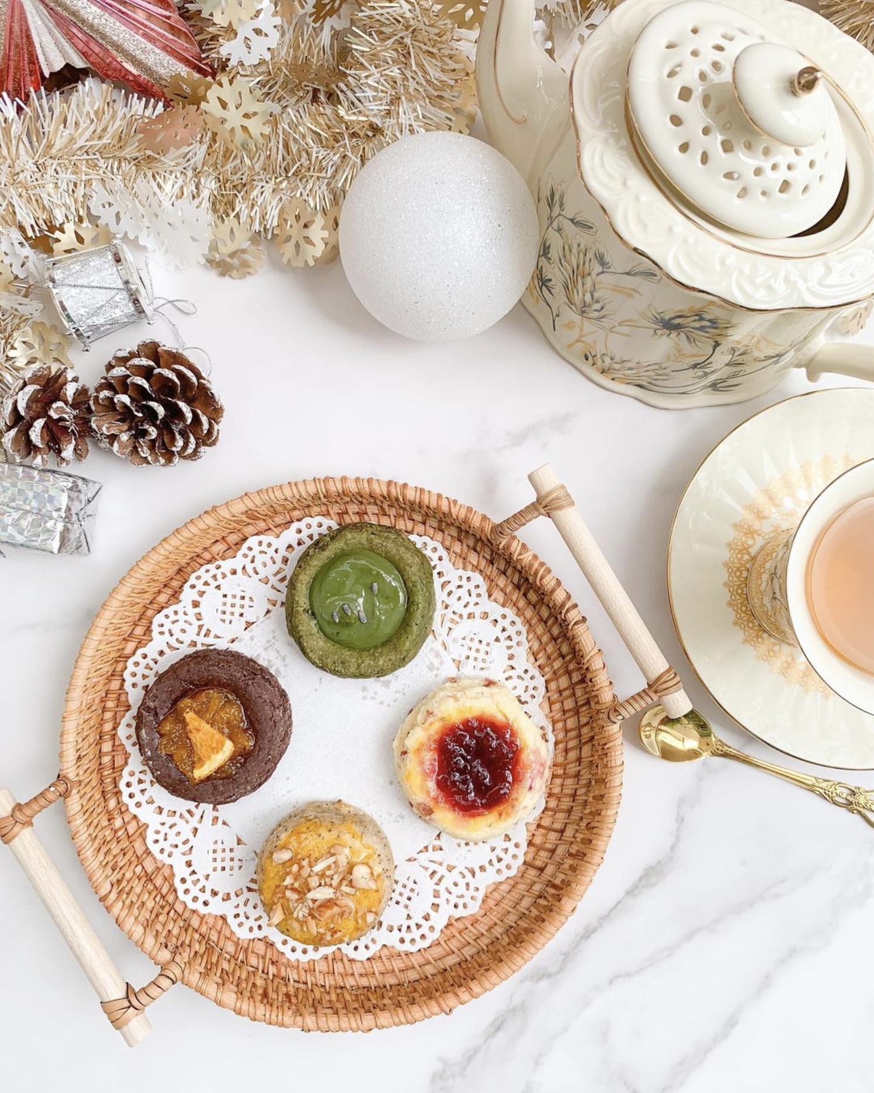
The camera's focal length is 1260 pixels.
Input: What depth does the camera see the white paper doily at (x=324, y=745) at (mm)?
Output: 472mm.
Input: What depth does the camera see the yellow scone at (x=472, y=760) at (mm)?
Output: 452mm.
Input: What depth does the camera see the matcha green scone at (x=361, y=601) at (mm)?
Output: 451mm.
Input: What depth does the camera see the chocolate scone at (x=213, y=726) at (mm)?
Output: 446mm.
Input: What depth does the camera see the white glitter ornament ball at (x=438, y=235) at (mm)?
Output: 419mm.
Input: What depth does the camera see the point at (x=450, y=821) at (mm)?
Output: 452mm.
